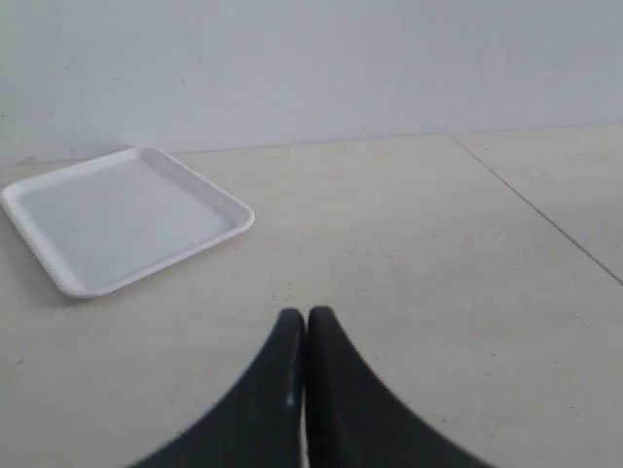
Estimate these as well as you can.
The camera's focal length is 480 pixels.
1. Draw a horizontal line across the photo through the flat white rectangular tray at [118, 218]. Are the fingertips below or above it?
Below
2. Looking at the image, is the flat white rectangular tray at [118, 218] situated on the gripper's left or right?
Left
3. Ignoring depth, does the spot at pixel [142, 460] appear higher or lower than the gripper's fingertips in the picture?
Lower
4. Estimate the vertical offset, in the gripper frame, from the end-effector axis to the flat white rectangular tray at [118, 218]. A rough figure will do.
0.11 meters down
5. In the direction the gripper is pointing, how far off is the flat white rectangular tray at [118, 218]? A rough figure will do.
About 0.38 meters
